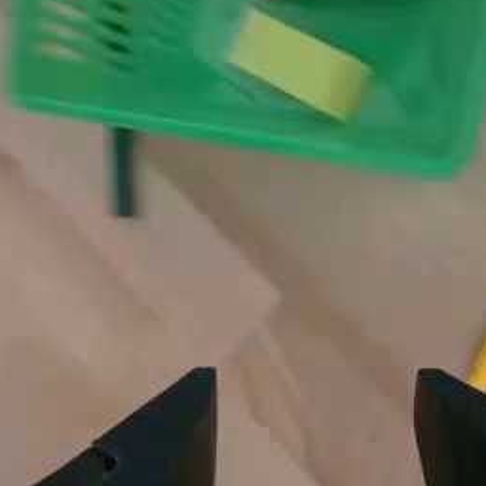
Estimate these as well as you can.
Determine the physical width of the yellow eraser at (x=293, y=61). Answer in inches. 0.8 in.
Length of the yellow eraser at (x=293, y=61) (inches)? 2.0 in.
